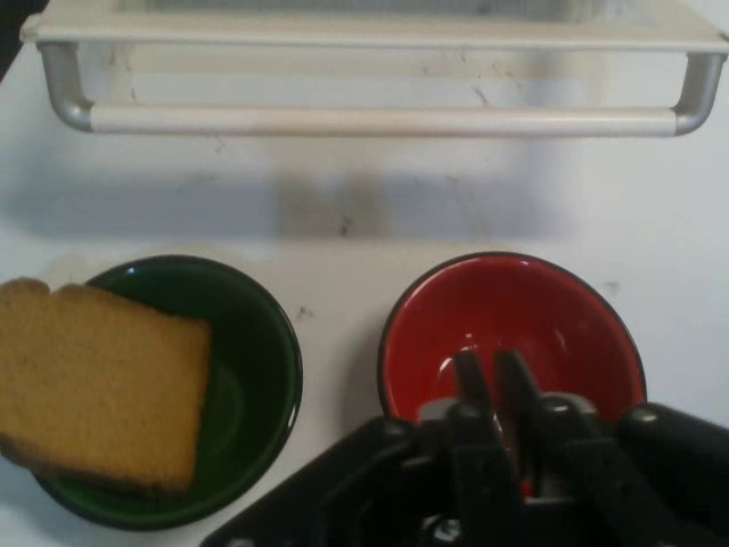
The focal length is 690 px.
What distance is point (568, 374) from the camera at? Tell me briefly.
The depth is 17.4 inches.
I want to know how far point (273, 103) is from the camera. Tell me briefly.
I'd estimate 21.4 inches.
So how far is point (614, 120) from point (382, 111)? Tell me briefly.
5.3 inches
